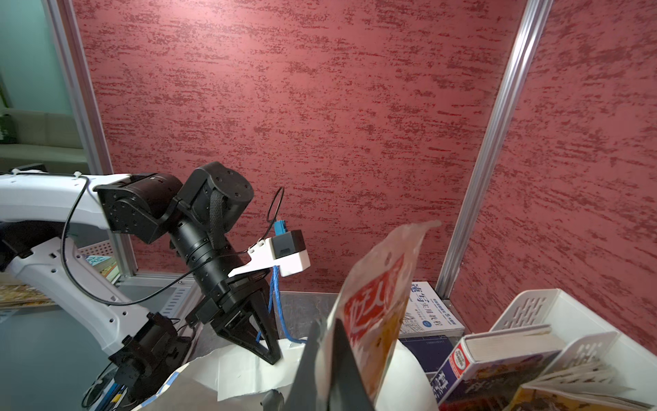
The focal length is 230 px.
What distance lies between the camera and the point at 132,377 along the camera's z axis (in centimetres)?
37.4

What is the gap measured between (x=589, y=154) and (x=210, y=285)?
641 mm

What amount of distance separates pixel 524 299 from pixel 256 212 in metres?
0.63

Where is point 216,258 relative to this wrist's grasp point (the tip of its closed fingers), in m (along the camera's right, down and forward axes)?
(-0.135, 0.016, 0.191)

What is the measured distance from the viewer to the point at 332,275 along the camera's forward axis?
76.6 centimetres

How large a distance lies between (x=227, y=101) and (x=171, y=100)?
5.30 inches

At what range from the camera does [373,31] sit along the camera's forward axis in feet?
1.71

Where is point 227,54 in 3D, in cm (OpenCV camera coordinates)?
(-22.2, -31.3, 52.8)

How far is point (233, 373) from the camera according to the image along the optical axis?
0.870ft

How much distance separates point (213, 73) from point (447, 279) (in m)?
0.87

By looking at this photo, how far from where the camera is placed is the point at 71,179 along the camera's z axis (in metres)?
0.30

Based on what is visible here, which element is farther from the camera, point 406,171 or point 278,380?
point 406,171

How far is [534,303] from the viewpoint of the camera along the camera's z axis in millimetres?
409

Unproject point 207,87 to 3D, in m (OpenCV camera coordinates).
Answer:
(-0.281, -0.254, 0.551)

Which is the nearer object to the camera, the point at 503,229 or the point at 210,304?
the point at 210,304

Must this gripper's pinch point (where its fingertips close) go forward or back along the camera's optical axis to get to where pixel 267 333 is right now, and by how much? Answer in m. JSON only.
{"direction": "forward", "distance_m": 0.177}

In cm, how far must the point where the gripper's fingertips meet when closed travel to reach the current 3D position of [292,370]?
23.0

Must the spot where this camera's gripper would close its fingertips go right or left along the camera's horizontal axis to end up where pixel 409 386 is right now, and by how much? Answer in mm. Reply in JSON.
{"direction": "right", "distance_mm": 94}

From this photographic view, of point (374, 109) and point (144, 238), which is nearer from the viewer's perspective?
point (144, 238)

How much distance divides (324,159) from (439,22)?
0.39 meters

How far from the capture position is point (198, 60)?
530 mm

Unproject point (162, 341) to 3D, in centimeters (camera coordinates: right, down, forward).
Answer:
(-29.4, 23.7, 41.6)

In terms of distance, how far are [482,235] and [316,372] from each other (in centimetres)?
73.4

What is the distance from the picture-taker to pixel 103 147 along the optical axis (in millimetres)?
584

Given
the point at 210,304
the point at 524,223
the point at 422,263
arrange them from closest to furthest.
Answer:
1. the point at 210,304
2. the point at 524,223
3. the point at 422,263

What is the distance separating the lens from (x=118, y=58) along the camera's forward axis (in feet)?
1.72

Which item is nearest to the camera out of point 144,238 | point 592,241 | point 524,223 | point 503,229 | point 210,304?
point 210,304
